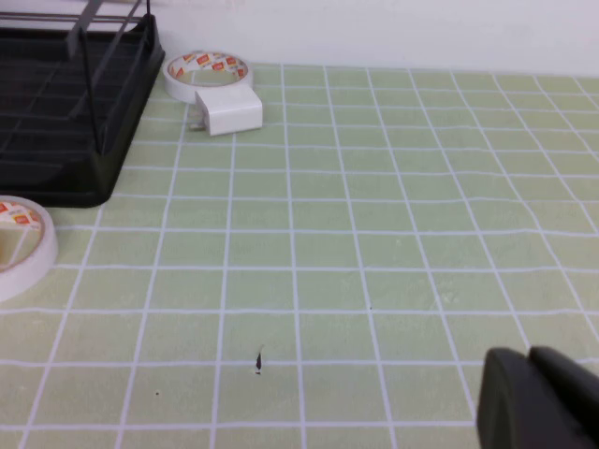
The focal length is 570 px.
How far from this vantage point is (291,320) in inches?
14.73

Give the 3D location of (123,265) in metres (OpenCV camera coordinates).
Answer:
(-0.122, 0.020, 0.399)

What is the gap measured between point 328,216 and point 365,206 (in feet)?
0.118

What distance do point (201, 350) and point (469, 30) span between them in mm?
504

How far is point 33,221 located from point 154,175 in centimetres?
10.6

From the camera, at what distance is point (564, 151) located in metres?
0.564

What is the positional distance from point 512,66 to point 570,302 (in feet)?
1.254

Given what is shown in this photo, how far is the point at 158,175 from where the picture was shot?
482 mm

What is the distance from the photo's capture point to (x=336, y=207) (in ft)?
1.540

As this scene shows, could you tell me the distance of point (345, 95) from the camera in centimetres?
61.7

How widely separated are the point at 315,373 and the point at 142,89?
354 mm

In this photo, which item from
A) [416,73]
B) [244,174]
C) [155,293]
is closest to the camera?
[155,293]

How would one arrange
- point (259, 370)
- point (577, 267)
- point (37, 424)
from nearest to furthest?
point (37, 424) → point (259, 370) → point (577, 267)

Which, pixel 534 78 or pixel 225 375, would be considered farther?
pixel 534 78

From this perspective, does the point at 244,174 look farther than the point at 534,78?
No

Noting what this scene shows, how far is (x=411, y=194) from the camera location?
19.34 inches

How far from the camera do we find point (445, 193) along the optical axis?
1.627 ft

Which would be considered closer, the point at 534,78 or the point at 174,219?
the point at 174,219

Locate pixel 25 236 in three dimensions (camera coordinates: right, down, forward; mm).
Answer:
(-196, 0, 413)

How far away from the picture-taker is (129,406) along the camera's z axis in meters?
0.319

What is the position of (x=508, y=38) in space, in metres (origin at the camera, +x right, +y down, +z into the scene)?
(0.245, -0.230, 0.665)

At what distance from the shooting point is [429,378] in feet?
1.146

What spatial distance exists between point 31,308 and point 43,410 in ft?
0.255
